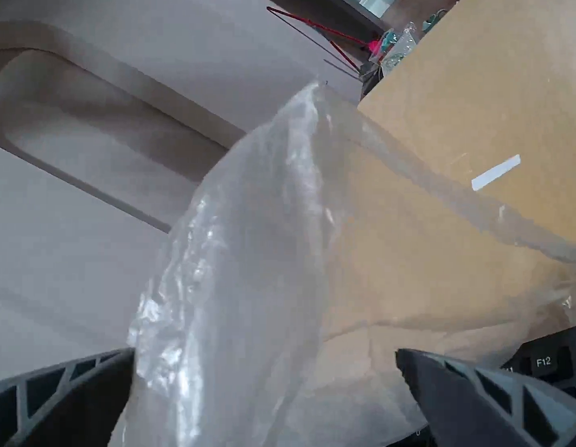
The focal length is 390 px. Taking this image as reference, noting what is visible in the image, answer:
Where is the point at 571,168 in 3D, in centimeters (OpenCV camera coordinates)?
(18.1, -3.6, 23.4)

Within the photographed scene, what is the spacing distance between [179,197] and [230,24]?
132.2cm

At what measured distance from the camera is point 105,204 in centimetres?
153.6

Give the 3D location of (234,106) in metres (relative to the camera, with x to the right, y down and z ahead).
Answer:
(-0.298, -0.663, 2.189)

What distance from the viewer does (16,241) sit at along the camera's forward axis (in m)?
1.297

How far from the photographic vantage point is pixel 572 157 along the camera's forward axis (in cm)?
23.7

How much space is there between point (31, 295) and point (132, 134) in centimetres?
103.4

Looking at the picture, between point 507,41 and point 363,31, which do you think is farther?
point 363,31

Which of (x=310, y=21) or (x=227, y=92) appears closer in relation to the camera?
(x=227, y=92)

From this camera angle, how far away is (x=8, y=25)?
172.0 cm

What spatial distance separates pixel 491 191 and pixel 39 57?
2.354 m

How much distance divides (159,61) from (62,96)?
539mm

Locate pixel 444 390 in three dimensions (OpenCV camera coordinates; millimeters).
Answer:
(34, 35, 80)

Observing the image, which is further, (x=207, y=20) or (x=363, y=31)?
(x=363, y=31)

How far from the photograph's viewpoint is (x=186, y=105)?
207.1cm

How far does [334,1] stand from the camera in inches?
136.36

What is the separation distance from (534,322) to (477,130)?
0.665 feet

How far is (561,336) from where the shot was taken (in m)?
0.161

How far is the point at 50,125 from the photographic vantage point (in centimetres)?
178.0

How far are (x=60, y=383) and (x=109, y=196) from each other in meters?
1.865

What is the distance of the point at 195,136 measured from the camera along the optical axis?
2196 millimetres

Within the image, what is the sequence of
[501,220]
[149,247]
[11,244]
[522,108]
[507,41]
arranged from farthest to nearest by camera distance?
1. [149,247]
2. [11,244]
3. [507,41]
4. [522,108]
5. [501,220]

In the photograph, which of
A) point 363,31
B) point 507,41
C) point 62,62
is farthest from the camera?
point 363,31
